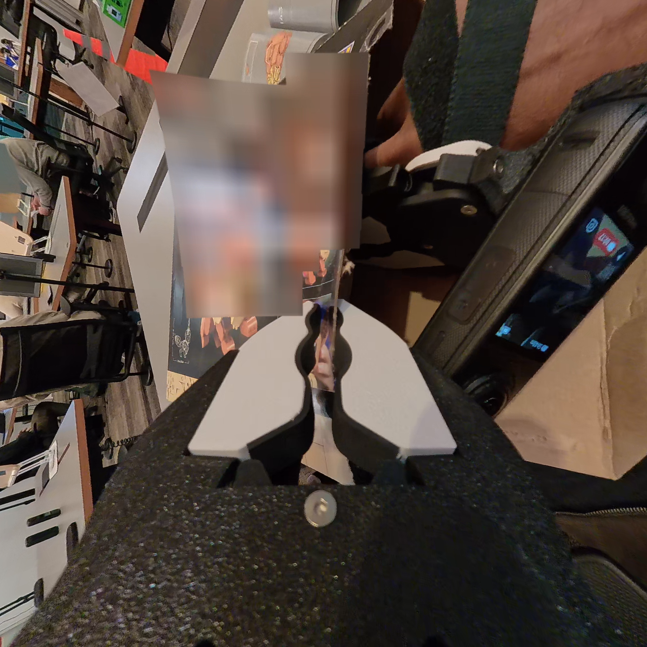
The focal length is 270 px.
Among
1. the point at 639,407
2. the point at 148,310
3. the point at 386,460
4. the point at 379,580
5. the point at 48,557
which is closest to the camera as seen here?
the point at 379,580

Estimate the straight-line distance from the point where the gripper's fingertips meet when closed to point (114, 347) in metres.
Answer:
2.368

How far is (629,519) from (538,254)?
331mm

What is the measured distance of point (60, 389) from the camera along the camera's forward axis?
5.756 ft

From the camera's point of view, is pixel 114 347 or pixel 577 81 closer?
pixel 577 81

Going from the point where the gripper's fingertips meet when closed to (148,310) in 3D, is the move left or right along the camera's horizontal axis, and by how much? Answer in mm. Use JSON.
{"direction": "left", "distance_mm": 351}

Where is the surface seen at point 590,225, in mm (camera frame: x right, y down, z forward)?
(68, -25, 69)

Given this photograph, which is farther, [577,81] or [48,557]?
[48,557]

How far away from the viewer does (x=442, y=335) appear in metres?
0.092

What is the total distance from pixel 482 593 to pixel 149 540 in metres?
0.054

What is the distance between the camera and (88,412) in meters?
3.611

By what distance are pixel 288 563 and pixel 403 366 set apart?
0.060 m

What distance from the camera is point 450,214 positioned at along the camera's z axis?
4.51 inches

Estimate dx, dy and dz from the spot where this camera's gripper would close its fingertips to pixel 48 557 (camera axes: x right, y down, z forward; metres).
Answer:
(-1.493, 1.280, 1.332)

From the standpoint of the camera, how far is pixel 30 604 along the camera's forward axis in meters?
3.911

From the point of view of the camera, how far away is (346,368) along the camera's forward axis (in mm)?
92

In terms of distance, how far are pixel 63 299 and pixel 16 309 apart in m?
1.943

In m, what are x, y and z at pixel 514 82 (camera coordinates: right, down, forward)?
(0.061, -0.078, 0.087)

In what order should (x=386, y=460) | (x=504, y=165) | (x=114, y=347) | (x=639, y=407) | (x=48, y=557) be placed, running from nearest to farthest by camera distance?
1. (x=386, y=460)
2. (x=504, y=165)
3. (x=639, y=407)
4. (x=48, y=557)
5. (x=114, y=347)

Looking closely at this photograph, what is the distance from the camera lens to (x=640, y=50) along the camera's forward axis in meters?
0.079

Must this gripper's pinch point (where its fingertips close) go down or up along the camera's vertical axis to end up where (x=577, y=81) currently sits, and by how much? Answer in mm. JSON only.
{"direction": "up", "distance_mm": 70}

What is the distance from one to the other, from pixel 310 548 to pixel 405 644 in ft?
0.055

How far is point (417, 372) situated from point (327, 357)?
0.190 feet

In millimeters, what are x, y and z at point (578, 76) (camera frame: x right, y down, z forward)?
(84, -81, 89)

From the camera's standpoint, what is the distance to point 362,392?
7.8 centimetres

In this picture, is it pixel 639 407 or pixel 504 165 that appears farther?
pixel 639 407

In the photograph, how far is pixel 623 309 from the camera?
0.142 m
